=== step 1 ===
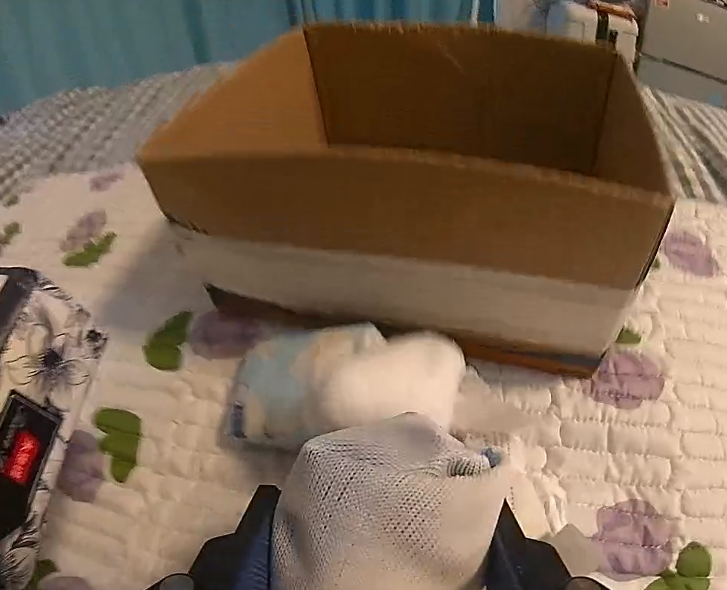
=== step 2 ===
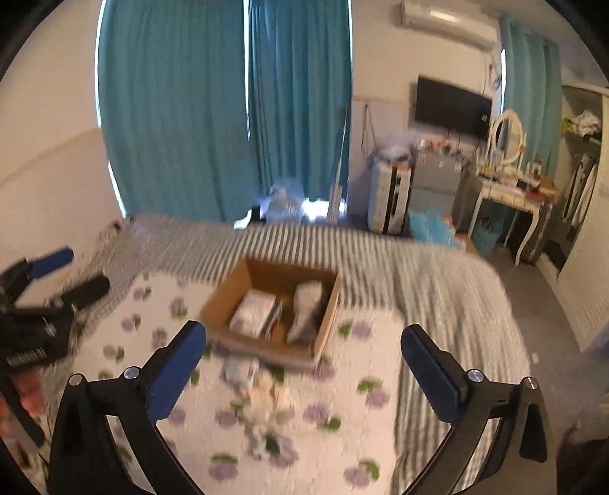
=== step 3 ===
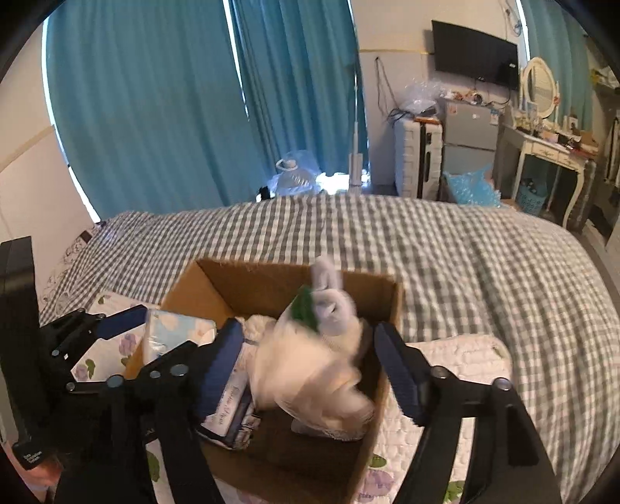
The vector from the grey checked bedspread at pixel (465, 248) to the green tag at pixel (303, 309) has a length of 305 millimetres.
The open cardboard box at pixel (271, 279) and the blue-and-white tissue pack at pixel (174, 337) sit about 109 millimetres from each other.
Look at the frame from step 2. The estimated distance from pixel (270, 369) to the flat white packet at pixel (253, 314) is 116 millimetres.
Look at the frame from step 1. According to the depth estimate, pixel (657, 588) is 137 millimetres from the camera.
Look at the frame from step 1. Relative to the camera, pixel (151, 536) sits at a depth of 180 millimetres.
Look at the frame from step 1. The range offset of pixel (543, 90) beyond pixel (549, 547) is 192 millimetres.
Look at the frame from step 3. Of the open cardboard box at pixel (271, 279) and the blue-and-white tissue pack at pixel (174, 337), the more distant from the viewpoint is the open cardboard box.
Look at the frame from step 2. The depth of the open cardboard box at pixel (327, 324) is 403 millimetres.
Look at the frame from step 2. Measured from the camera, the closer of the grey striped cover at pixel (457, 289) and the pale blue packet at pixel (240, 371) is the pale blue packet.
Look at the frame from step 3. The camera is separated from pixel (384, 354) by 93 millimetres.
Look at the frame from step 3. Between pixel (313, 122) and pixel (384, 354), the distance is 2012 millimetres.
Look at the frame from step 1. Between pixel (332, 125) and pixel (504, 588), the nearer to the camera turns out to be pixel (504, 588).
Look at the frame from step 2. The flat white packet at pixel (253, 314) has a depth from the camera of 457 millimetres.
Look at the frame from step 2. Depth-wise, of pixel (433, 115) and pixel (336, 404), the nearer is pixel (336, 404).
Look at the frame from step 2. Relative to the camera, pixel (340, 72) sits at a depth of 1594 millimetres.
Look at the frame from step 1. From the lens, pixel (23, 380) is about 109 millimetres away.
